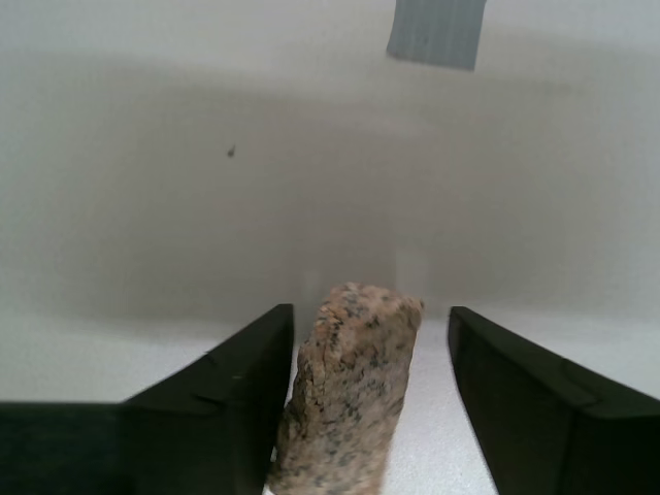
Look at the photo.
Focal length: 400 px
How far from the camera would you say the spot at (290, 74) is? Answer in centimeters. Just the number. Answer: 11.0
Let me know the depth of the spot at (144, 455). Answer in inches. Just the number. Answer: 1.6
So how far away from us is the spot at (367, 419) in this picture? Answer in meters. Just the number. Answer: 0.086
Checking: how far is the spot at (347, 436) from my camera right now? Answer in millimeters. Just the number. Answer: 84
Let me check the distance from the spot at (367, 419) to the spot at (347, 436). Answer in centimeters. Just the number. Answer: 0.6
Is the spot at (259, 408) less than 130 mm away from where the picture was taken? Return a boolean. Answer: True
